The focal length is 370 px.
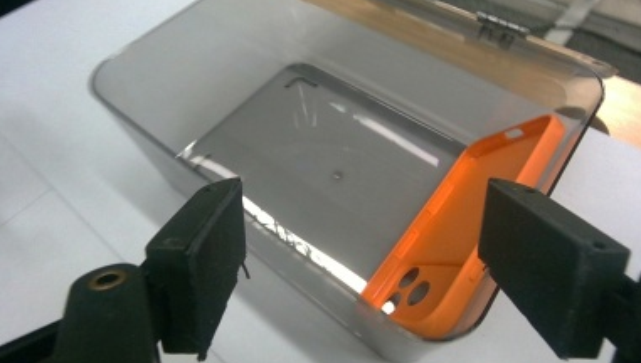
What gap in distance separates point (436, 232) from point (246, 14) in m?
0.206

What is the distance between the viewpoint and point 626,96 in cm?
32.7

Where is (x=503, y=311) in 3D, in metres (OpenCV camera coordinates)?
(0.112, 0.079, 0.218)

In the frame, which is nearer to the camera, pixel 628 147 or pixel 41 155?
pixel 628 147

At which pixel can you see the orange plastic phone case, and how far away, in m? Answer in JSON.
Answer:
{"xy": [468, 227], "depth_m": 0.209}

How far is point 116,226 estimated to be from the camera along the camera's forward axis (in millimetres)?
266

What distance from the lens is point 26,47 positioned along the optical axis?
0.377 metres

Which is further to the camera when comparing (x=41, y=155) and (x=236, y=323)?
(x=41, y=155)

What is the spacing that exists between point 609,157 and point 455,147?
11.6cm

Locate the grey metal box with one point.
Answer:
[251, 236]

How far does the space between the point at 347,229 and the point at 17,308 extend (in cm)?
22.0

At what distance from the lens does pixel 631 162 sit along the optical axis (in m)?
0.267

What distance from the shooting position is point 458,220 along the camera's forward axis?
0.223 m

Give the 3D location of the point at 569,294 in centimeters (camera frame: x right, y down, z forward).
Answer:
(4.7, 2.1, 6.7)

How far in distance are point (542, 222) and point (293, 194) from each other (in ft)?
0.667

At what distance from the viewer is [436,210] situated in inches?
9.86

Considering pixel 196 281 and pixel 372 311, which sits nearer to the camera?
pixel 196 281

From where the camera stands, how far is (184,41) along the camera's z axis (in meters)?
0.241

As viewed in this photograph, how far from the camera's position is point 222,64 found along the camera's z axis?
0.279 meters
